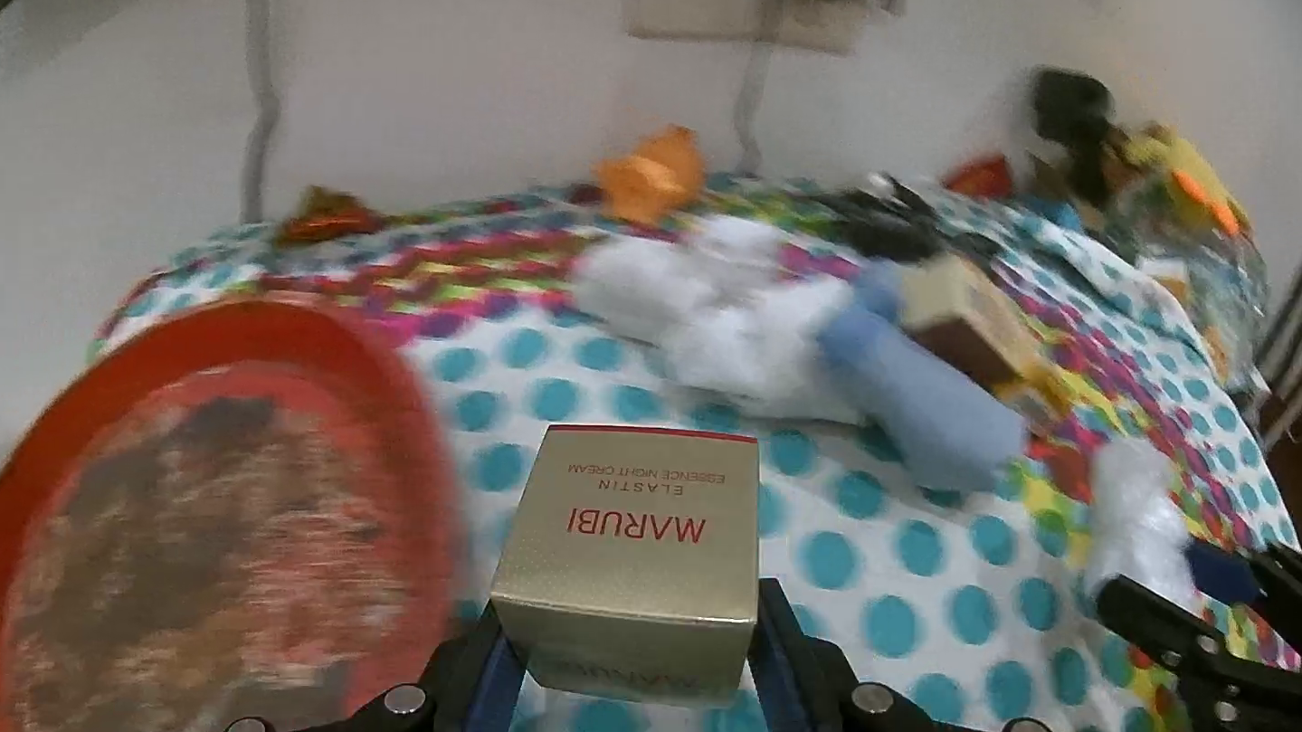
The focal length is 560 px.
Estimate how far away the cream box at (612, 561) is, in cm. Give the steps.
Real size ~ 4.6 cm
Edge pixels: (502, 552), (759, 573)
Apparent size = sqrt((759 - 502)**2 + (573 - 552)**2) = 258 px
Depth = focal length * real size / apparent size = 560 * 4.6 / 258 = 10.0 cm
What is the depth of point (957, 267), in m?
0.184
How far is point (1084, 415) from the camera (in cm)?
24.5
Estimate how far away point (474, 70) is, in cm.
29.6
